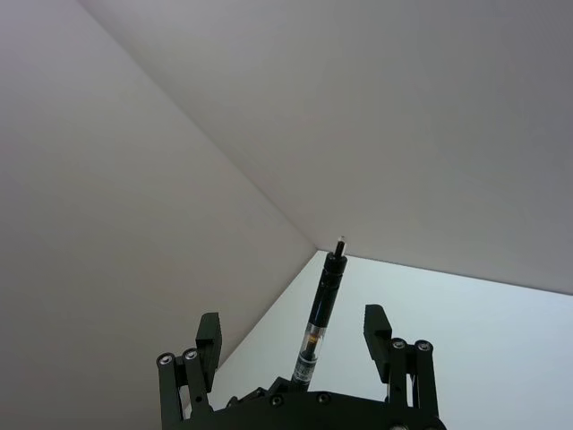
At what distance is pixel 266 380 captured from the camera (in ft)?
2.450

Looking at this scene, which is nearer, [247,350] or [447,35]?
[447,35]

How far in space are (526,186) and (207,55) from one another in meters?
0.458

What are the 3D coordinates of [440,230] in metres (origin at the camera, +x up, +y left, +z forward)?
(-0.021, -0.212, 0.477)

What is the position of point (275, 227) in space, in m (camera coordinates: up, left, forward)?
(-0.031, 0.023, 0.945)

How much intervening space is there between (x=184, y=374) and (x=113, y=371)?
0.812 meters

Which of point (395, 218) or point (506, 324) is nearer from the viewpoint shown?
point (506, 324)

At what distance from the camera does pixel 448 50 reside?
10.16 inches

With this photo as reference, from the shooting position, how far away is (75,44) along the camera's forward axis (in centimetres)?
77.8

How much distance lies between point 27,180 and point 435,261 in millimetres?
825

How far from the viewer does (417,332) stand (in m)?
0.513

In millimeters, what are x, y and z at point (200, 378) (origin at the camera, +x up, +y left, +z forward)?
(-66, 34, 141)

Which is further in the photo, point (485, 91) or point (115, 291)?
point (115, 291)

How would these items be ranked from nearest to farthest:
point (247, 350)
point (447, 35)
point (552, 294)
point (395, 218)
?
point (447, 35) < point (552, 294) < point (395, 218) < point (247, 350)

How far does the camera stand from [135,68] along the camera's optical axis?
82.1cm

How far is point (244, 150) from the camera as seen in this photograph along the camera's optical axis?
76.3 cm

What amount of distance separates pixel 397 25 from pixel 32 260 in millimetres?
830

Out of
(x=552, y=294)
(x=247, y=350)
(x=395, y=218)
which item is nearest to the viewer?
(x=552, y=294)

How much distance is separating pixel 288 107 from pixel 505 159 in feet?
0.924

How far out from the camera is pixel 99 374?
803mm

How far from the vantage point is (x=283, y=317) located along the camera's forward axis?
846 mm

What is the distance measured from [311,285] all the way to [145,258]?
0.399 metres

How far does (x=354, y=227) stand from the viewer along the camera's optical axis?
0.675 m
